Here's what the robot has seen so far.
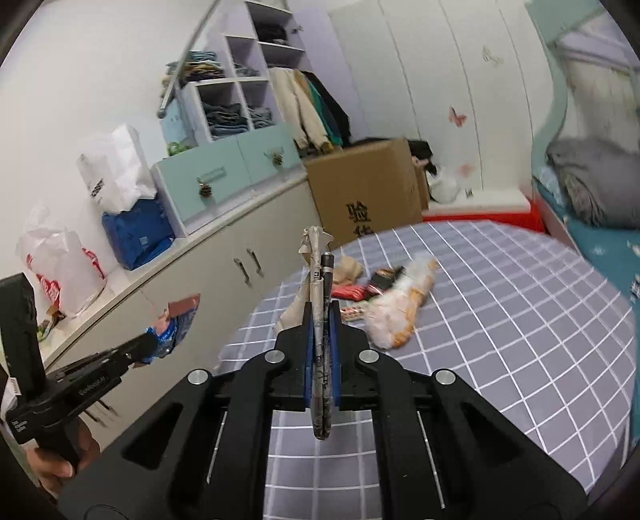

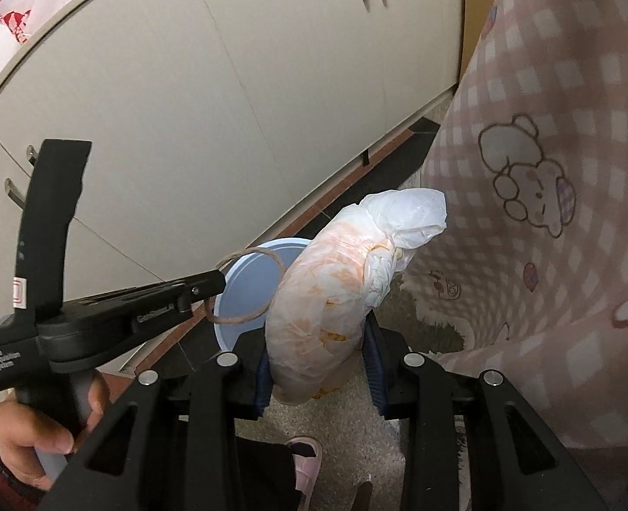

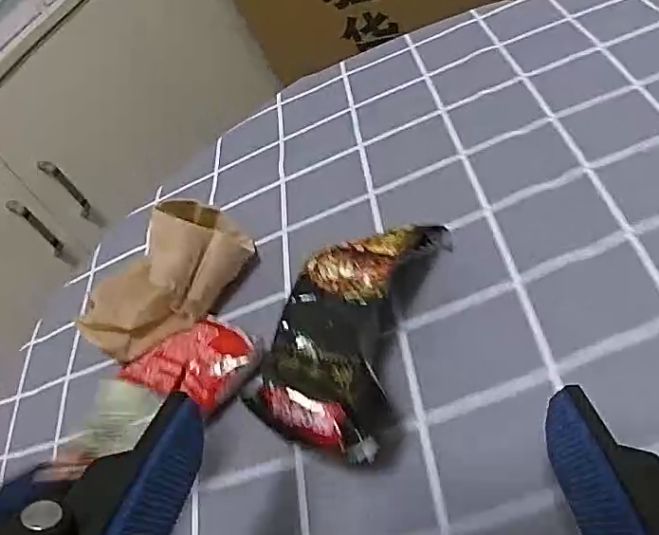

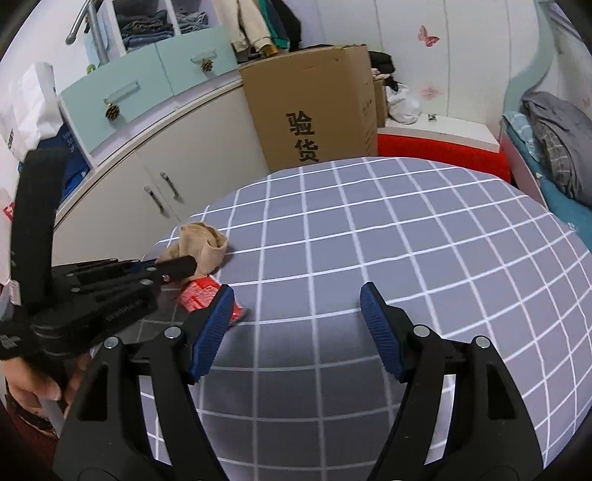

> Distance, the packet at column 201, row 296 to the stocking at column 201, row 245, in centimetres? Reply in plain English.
approx 4.1 cm
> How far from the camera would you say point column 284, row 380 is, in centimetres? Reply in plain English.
Depth: 11.4 cm.
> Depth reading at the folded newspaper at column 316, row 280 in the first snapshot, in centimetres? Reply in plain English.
Roughly 11.5 cm.
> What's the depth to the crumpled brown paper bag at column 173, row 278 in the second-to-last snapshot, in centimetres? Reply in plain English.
Estimated at 20.3 cm.
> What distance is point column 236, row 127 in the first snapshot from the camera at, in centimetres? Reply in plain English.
95.0 cm, roughly.
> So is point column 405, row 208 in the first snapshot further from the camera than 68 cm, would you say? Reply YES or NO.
YES
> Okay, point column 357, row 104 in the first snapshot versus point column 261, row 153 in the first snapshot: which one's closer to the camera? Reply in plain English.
Pretty sure it's point column 261, row 153 in the first snapshot.
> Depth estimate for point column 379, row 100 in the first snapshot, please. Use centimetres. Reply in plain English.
I'd estimate 139.8 cm.
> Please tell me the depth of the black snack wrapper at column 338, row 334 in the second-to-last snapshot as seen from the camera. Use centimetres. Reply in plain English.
16.9 cm or so.
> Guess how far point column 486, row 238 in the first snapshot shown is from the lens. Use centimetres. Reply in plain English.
I'd say 36.8 cm.
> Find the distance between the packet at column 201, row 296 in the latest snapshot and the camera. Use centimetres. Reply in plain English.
I'd say 15.7 cm.
